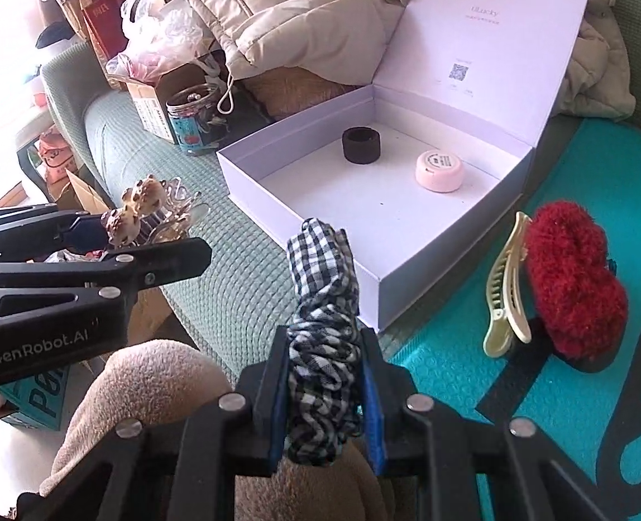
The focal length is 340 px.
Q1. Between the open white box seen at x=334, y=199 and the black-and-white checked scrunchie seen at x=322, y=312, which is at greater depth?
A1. The open white box

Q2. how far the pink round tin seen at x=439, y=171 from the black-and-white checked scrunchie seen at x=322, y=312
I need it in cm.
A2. Approx. 24.9 centimetres

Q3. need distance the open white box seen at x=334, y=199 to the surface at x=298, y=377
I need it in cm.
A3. Approx. 25.3 centimetres

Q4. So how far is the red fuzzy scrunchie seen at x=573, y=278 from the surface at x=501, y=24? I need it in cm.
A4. Approx. 28.9 centimetres

